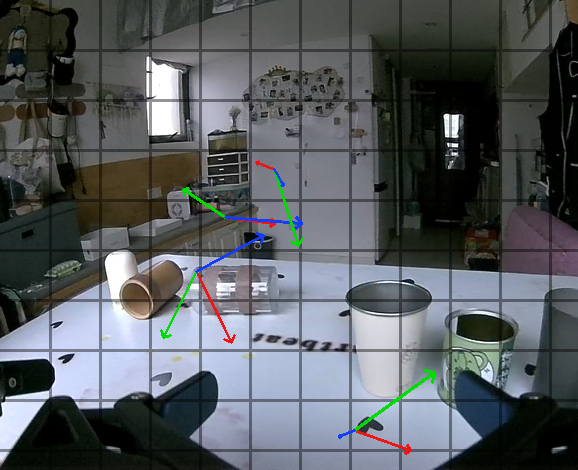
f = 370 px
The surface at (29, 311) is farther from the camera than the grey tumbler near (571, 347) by 102 cm.
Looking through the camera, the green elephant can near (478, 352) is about 27 cm away.
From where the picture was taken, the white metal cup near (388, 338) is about 31 cm away.
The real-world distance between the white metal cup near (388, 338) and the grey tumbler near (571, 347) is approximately 17 cm.
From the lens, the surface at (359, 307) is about 31 cm away.
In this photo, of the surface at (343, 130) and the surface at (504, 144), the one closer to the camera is the surface at (504, 144).
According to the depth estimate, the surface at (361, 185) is 287 cm from the camera.
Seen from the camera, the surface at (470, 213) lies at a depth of 372 cm.
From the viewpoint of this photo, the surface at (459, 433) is 26 cm away.
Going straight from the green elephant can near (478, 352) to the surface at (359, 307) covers 11 cm.
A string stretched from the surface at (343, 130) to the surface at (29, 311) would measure 246 cm.
